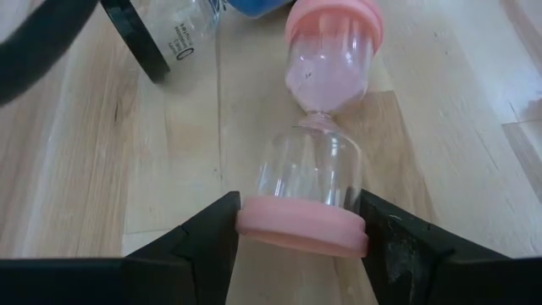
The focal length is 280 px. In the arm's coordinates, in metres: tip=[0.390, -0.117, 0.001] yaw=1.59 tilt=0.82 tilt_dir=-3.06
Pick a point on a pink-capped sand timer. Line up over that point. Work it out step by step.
Pink-capped sand timer: pixel (326, 111)
Going straight down, the gripper lands at: (298, 203)
Offset right in the picture ≈ 0.013 m
Offset up in the picture ≈ 0.034 m
Picture right, in the arm's axes = (cos(yaw), sin(yaw)) = (cos(1.59), sin(1.59)) = (-0.019, 1.000)
Picture up, in the arm's axes = (-sin(yaw), cos(yaw)) = (-1.000, -0.019)
Move = offset right × picture right + offset up × picture up = 0.013 × (-0.019, 1.000) + 0.034 × (-1.000, -0.019) = (-0.034, 0.012) m
Target = tip + move = (0.390, -0.117) + (-0.034, 0.012) = (0.356, -0.105) m
Length of the move = √((-0.034)² + 0.012²) = 0.036 m
Lined up to begin with (within 0.02 m)? 0.036 ≥ 0.02, so no
